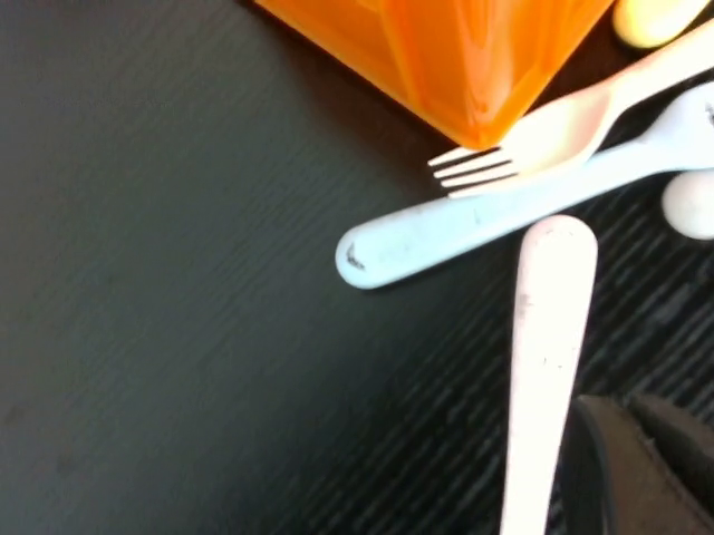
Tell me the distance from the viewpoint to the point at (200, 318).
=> Approximately 9.9 inches
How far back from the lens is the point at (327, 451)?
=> Approximately 9.1 inches
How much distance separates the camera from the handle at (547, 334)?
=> Approximately 8.6 inches
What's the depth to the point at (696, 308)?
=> Approximately 8.4 inches
